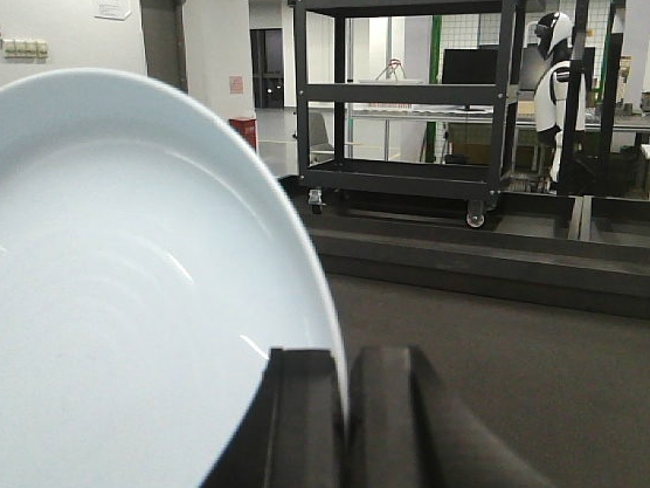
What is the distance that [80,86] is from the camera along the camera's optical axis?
0.167 meters

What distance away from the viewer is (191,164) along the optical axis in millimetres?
165

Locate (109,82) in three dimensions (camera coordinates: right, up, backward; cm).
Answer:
(-6.0, 4.5, -16.4)

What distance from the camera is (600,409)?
0.719 meters

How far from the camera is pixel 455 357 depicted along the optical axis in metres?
0.832

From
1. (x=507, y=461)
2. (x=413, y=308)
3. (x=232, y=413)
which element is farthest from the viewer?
(x=413, y=308)

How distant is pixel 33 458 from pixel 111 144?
0.092 meters

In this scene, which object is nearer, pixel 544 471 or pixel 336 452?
pixel 336 452

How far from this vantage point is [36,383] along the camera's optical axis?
0.172m

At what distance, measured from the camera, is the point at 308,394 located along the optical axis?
9.5cm

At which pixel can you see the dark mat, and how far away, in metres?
[529,366], 0.815 metres

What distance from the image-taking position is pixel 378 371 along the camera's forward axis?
10.1cm

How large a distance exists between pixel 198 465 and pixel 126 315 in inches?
1.80

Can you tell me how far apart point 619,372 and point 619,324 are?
16.6cm

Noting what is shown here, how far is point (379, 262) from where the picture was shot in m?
1.104

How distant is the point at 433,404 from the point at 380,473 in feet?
0.050

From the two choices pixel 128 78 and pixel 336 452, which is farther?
pixel 128 78

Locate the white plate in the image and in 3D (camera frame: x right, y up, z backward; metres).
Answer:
(120, 320), at (-0.058, -0.022, -0.167)

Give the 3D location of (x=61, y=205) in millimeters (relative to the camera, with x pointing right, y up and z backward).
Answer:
(-80, 12, -178)
